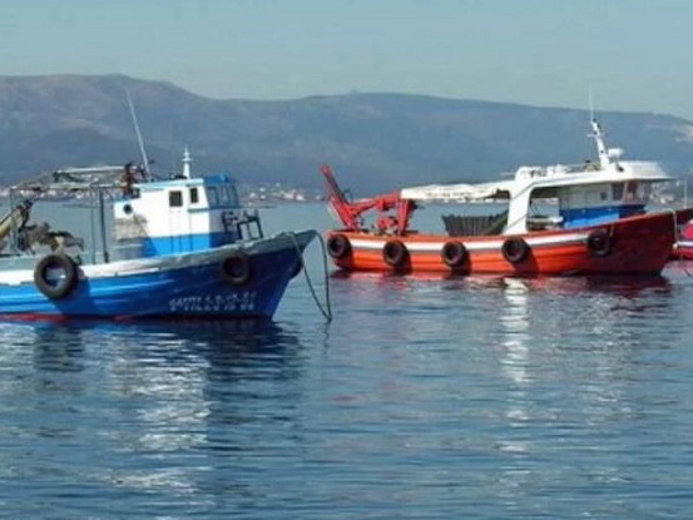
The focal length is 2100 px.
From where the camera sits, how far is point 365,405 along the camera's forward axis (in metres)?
33.3

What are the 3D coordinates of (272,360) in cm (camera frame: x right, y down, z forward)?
(-145, 197, 4121)

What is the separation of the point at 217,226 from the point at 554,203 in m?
26.1

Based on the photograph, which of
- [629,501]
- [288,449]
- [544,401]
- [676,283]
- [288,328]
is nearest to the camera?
[629,501]

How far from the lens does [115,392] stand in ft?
115

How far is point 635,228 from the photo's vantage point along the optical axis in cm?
6959

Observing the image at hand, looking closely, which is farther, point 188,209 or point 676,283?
point 676,283

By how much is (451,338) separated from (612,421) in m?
15.8

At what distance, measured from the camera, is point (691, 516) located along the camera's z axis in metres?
22.5

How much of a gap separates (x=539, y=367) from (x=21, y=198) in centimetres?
1712

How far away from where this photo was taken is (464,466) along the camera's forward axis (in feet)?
86.0

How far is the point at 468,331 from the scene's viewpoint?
1917 inches

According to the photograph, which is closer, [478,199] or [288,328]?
[288,328]

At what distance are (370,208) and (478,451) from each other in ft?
172

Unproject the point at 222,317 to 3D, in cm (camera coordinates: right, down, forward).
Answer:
(-291, 135, 4919)

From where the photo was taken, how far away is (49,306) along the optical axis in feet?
161

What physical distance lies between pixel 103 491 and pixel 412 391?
465 inches

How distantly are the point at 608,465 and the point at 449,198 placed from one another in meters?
52.0

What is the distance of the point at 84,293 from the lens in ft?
160

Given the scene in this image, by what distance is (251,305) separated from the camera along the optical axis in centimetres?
4936

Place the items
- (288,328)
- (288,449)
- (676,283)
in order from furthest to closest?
(676,283), (288,328), (288,449)

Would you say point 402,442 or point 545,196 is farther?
point 545,196

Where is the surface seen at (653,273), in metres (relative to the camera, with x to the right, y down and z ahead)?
(10.41, 0.47, 71.41)
